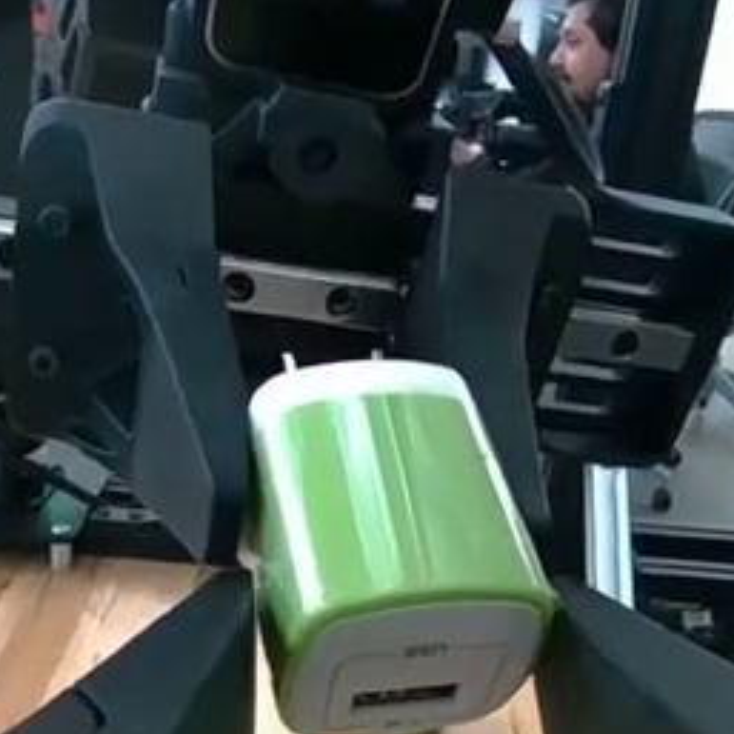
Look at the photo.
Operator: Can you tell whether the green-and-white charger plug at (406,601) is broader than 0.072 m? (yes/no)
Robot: No.
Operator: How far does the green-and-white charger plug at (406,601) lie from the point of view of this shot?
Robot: 90 mm or so.
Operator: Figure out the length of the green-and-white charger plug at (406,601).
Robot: It measures roughly 43 mm.
